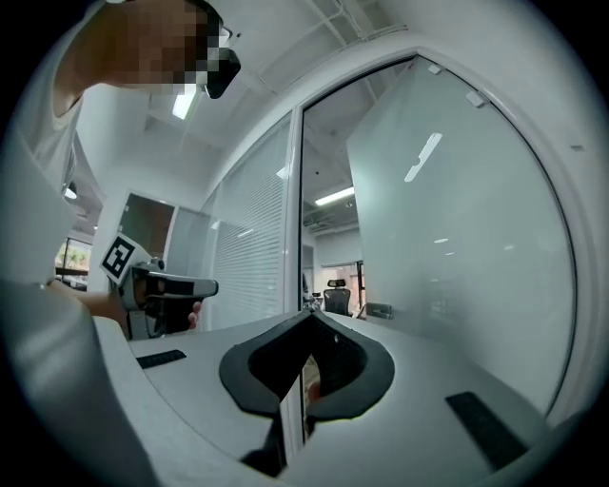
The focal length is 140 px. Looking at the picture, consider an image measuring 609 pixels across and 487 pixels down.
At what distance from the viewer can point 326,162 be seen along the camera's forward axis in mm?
2560

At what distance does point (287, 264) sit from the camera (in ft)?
1.762

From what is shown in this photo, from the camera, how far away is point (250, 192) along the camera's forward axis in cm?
89.2

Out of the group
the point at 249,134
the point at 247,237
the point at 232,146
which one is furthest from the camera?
the point at 232,146

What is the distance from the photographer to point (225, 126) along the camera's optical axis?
185.0cm

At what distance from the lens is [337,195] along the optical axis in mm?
2806

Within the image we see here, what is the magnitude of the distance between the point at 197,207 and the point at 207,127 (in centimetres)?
143.6

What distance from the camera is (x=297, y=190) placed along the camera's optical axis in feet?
1.984

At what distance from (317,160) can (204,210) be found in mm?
2165

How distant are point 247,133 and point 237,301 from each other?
1737mm

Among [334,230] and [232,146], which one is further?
[334,230]

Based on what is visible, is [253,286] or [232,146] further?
[232,146]

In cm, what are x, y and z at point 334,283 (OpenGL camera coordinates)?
(53.6, -86.2, -280.8)

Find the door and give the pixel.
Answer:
[448,227]

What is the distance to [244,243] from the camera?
80.8 cm

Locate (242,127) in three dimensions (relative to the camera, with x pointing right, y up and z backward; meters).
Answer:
(-0.948, 1.637, -1.651)

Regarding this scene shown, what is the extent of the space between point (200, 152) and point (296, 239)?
3200mm

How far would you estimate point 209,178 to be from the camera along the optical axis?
216.9 cm
